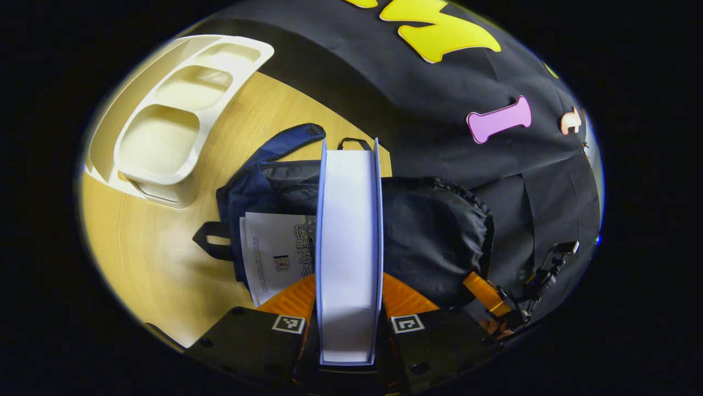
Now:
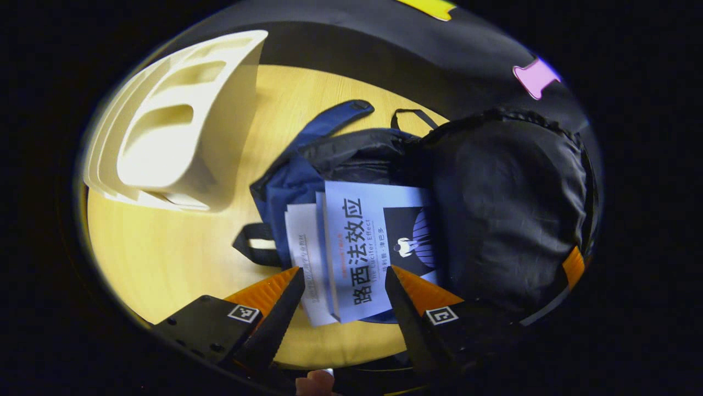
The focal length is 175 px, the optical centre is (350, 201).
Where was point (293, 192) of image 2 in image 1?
[248, 200]
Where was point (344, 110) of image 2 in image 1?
[300, 133]
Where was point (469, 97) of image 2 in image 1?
[413, 135]
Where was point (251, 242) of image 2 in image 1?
[209, 237]
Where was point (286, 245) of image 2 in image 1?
[239, 243]
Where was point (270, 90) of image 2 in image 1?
[245, 98]
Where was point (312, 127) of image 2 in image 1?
[271, 145]
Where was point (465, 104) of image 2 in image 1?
[406, 141]
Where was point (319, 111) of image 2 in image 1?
[280, 130]
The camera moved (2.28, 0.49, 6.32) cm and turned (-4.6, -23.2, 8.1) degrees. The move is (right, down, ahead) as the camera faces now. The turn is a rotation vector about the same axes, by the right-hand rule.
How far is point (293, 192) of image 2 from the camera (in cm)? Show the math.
In image 1: (248, 200)
Lens distortion: too large to triangulate
Estimated depth ≈ 21.7 cm
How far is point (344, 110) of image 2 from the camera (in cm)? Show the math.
In image 1: (300, 133)
Lens distortion: too large to triangulate
Estimated depth ≈ 31.0 cm
